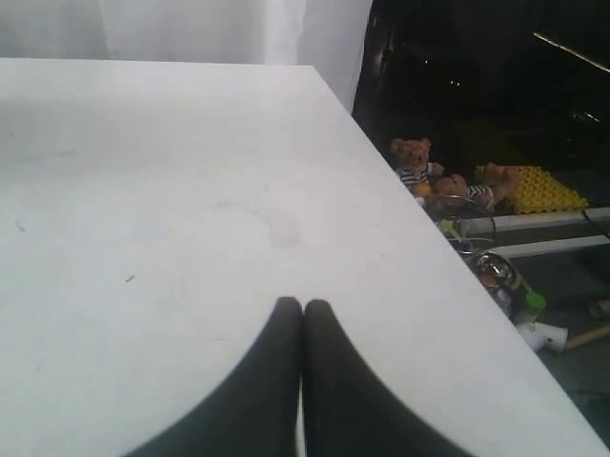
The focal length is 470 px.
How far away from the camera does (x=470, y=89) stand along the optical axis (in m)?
2.492

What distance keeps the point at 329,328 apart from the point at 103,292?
0.879 feet

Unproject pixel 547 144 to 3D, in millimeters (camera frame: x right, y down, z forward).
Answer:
(1176, -312, 2290)

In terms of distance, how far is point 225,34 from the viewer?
77.4 cm

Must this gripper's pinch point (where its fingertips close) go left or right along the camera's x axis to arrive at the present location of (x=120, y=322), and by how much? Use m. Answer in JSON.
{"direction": "left", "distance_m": 0.118}

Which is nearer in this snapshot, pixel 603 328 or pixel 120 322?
pixel 120 322

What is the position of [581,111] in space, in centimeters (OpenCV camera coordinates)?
(151.6, -52.9, 259.1)

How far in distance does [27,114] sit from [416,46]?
83.27 inches

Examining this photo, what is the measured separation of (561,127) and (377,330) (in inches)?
101.41

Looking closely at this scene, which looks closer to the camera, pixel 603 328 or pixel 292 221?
pixel 292 221

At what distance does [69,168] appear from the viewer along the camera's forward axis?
0.438 metres

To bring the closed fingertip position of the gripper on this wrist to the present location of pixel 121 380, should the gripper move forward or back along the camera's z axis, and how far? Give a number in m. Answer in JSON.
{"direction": "forward", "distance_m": 0.154}

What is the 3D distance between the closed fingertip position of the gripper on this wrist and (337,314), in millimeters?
215

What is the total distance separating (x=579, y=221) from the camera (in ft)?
5.335

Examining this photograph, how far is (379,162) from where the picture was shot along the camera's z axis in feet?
1.676

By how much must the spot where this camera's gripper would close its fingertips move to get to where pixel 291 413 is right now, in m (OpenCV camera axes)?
(-0.001, -0.001, -0.049)

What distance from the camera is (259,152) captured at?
500 mm

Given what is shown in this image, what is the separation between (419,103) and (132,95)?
198.6 cm

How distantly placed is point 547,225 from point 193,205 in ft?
4.883

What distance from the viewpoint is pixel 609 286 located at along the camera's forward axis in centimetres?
143.4

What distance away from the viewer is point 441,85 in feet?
8.007

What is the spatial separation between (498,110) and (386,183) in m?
2.401

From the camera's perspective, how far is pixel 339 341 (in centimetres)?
9.4

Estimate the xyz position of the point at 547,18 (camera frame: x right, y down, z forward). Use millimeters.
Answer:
(1225, -958, 2387)

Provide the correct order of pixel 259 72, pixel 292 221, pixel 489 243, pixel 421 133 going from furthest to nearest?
1. pixel 421 133
2. pixel 489 243
3. pixel 259 72
4. pixel 292 221

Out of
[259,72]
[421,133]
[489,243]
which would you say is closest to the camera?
[259,72]

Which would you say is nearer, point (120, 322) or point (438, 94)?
point (120, 322)
